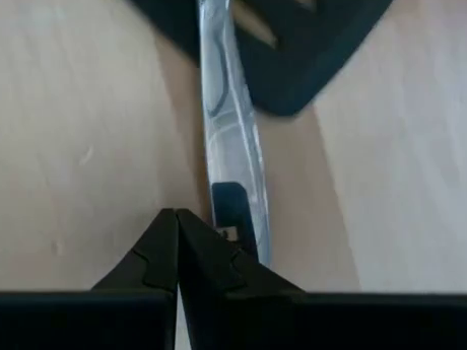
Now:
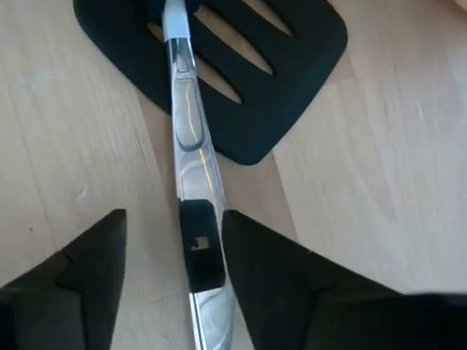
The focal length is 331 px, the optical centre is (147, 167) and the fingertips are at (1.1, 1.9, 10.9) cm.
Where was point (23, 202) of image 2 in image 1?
[20, 166]
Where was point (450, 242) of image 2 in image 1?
out of view
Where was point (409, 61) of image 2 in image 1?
out of view
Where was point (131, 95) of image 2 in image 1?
[145, 34]
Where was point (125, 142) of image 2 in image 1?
[137, 92]
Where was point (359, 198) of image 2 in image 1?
[416, 157]
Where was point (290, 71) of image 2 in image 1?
[340, 4]
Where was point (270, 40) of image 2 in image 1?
out of view
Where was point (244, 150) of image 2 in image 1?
[279, 99]
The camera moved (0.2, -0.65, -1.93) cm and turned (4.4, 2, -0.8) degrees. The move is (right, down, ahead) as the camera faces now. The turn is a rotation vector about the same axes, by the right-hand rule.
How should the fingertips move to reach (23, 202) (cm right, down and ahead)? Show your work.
Match in image 1: (20, 166)
Lens distortion: small
Without the rotation = (20, 166) rotated by (-4.4, -2, 0.8) degrees = (6, 190)
Disparity in x = 6 − 23 = -17 px
Pixels from centre = 6 − 147 = -141 px
Depth = (focal length × move right − pixels from centre × move ahead) / disparity = (331 × 0.2 − (-141) × (-1.93)) / (-17) = (66.2 − 272.13) / (-17) = -205.93 / (-17) = 12.1 cm
Right of the camera = (x − centre x) × depth / focal length = (23 − 147) × 12.1 / 331 = -4.5 cm
Down from the camera = (y − centre y) × depth / focal length = (202 − 167) × 12.1 / 331 = 1.3 cm
From the fingertips = (right, down, depth) − fingertips = (-4.5, 1.3, 12.1) − (1.1, 1.9, 10.9) = (-5.6, -0.6, 1.2) cm
Is that point where the fingertips would close? no
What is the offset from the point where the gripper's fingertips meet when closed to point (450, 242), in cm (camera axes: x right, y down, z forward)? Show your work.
Match in image 1: out of view, so can't triangulate
Depth ≈ 14.6 cm
Right of the camera ≈ 13.6 cm
Down from the camera ≈ 3.4 cm
From the fingertips = (right, down, depth) − fingertips = (13.6, 3.4, 14.6) − (1.1, 1.9, 10.9) = (12.5, 1.5, 3.7) cm
Is that point where the fingertips would close? no
